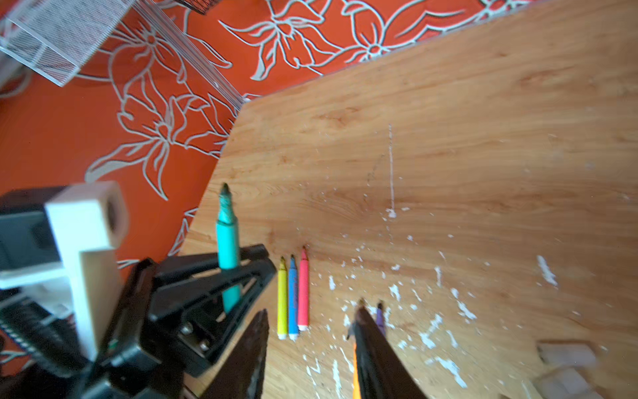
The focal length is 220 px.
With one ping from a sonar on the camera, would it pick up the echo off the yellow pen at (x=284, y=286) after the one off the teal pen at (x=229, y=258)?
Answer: Yes.
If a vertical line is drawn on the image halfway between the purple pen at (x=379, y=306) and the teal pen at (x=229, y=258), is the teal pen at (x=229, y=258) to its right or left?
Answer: Left.
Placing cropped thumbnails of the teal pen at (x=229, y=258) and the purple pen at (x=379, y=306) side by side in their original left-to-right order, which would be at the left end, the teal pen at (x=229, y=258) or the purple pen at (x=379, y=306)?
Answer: The teal pen.
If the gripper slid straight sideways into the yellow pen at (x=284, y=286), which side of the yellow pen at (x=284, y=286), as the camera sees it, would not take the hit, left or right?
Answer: Left.
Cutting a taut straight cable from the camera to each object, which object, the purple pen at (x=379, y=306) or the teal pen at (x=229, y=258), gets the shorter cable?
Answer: The teal pen.
